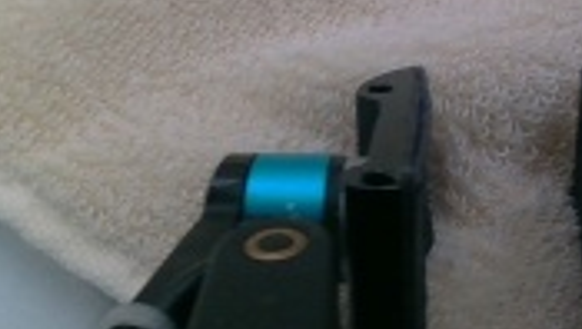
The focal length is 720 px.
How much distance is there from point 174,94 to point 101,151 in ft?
0.047

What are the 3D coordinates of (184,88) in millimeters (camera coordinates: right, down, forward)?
(-17, -13, 126)

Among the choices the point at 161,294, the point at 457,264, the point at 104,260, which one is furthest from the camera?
the point at 104,260

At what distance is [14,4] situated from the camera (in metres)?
0.137

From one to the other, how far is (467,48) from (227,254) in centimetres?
5.3

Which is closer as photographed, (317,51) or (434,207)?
(434,207)

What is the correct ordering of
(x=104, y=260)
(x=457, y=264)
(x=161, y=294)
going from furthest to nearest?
(x=104, y=260), (x=457, y=264), (x=161, y=294)

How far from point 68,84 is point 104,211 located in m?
0.024

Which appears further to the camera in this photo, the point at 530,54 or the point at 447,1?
the point at 447,1

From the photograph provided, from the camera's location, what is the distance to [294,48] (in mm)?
126

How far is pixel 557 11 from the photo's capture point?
0.107 meters

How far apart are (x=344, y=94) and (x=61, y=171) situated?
0.048 metres

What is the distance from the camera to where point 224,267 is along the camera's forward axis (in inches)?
2.69

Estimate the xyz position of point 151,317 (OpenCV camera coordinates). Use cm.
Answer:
(-1.2, 1.3, 7.0)

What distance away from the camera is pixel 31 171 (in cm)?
12.4

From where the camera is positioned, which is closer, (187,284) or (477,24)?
(187,284)

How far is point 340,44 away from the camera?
12.4cm

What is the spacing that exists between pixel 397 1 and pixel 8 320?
7.9 centimetres

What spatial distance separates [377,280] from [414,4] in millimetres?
68

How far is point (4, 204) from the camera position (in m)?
0.124

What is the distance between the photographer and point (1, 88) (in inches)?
5.10

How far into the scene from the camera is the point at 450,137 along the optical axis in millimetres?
100

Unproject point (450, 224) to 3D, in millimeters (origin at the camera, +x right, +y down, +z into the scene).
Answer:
(21, 8, 96)
